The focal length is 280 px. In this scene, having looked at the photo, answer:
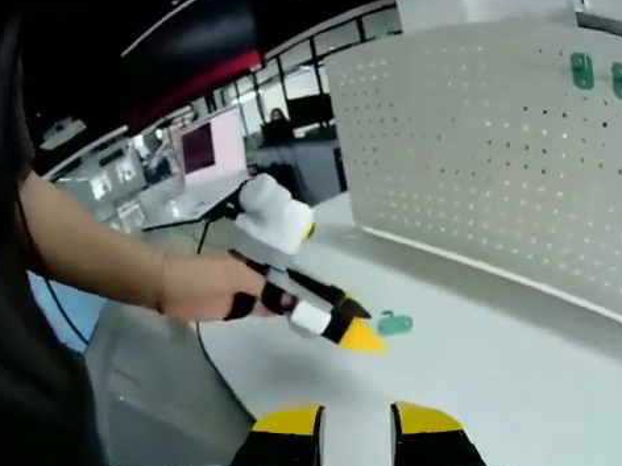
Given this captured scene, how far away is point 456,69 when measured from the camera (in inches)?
11.23

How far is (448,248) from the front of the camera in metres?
0.427

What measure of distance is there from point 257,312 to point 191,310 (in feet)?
0.240

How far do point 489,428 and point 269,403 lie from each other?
0.787ft

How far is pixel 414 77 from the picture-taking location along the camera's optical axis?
0.342 m

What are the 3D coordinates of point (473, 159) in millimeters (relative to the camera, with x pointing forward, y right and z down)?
(329, 217, -109)

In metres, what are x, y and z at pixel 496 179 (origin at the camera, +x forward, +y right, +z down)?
(0.312, 0.242, -0.081)

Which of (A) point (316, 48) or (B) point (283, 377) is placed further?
(A) point (316, 48)

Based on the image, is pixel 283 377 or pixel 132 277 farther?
pixel 283 377

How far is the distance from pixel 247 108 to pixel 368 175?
5.776 metres

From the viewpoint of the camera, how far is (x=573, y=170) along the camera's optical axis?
0.213 meters

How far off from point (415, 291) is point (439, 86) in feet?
0.991

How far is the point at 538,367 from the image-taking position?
204 mm

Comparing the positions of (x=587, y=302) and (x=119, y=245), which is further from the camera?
(x=587, y=302)

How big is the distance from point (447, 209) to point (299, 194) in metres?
2.498

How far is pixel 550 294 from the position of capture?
28.7 cm

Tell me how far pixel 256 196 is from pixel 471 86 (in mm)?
297

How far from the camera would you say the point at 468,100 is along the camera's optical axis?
296mm

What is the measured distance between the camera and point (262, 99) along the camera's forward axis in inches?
211.16

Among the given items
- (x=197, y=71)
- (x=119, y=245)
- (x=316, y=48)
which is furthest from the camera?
(x=316, y=48)

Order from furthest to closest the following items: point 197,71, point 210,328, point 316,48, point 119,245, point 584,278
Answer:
point 316,48, point 197,71, point 210,328, point 584,278, point 119,245

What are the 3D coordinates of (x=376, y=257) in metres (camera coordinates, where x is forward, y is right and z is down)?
(0.488, 0.116, 0.043)

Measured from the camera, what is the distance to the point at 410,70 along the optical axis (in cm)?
34.1
